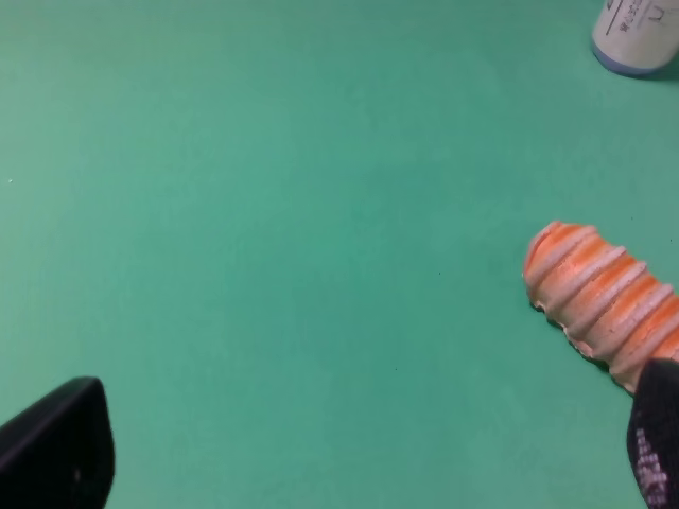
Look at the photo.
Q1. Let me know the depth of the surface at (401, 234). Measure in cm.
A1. 41.7 cm

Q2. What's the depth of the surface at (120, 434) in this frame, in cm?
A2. 34.1 cm

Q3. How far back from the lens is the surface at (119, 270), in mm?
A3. 392 mm

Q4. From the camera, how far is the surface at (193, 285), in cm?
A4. 39.0 cm

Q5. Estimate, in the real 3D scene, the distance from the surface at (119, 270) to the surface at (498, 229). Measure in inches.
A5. 9.5 in

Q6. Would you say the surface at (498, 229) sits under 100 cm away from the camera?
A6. Yes

